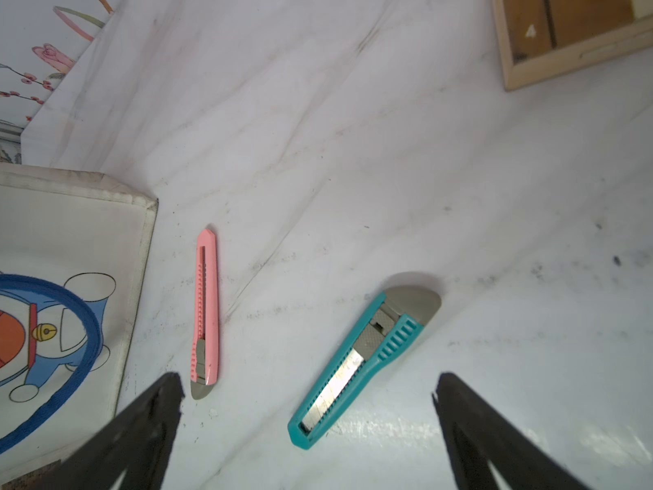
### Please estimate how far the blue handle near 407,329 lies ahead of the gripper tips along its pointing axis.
7.0 cm or so.

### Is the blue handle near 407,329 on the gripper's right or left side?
From what I can see, right.

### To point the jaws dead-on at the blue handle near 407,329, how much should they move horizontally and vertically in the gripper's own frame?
Move the gripper 6.3 cm to the right and 4.1 cm down.

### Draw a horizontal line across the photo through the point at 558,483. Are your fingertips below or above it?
The fingertips appear above the point at 558,483 in the photo.

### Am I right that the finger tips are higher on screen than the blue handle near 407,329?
No.

